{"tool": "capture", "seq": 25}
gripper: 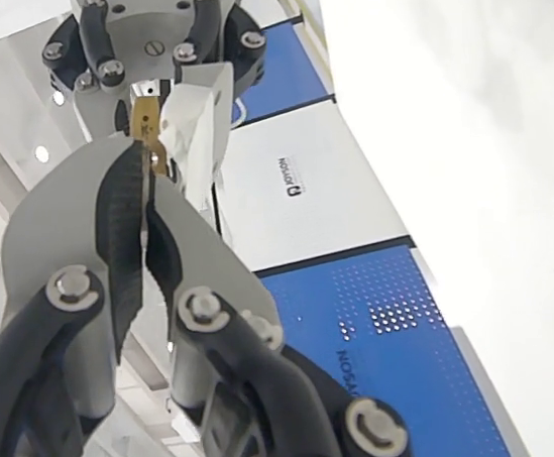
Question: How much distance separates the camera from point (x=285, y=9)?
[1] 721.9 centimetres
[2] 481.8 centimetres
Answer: [2]

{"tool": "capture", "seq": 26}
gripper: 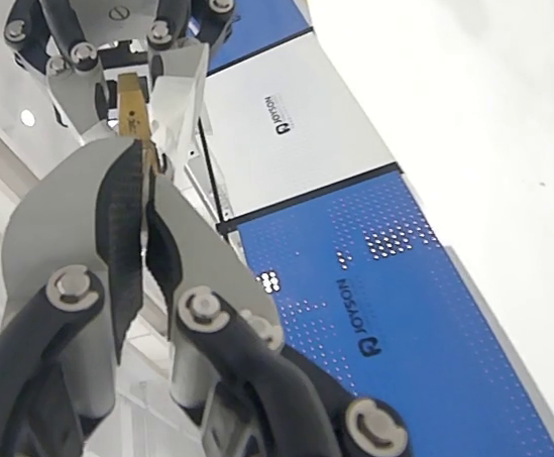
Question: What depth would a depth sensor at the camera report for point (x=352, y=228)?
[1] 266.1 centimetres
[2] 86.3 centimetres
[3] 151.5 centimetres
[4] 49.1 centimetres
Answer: [1]

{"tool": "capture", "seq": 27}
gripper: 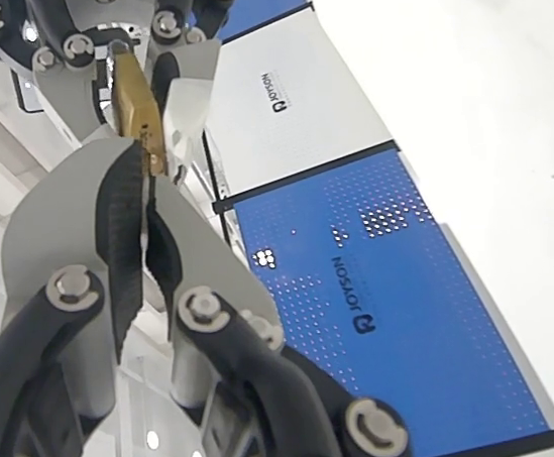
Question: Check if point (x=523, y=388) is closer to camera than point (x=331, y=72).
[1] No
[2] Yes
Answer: [2]

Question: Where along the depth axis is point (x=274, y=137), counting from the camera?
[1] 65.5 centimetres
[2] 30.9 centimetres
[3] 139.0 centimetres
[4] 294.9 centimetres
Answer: [4]

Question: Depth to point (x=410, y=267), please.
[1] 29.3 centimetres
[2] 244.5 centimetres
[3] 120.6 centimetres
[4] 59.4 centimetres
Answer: [2]

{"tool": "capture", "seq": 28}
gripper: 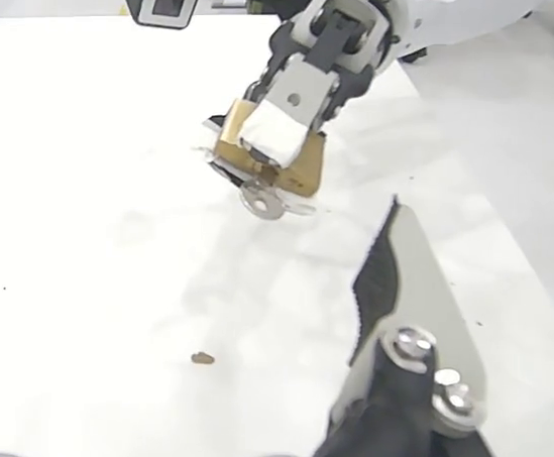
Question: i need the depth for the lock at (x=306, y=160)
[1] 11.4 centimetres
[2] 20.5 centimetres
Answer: [2]

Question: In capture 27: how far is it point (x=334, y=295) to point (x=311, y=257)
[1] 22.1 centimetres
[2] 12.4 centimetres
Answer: [1]

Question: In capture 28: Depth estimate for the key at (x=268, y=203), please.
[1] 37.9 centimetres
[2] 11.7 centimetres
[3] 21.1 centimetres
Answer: [3]

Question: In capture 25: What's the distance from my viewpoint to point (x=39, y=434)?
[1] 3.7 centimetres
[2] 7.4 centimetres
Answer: [2]

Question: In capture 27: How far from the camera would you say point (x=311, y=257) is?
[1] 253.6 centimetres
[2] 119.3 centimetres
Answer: [1]

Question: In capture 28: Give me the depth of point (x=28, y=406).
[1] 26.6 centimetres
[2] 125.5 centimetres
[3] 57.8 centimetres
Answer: [1]

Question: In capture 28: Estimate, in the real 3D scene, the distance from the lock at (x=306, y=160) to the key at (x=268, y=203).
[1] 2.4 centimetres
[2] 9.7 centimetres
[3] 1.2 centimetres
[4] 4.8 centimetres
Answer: [1]

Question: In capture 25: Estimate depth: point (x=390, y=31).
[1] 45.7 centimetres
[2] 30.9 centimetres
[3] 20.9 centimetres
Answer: [1]

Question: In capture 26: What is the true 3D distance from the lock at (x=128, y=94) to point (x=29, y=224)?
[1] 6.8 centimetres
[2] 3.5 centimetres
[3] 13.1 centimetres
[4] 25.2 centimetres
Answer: [1]

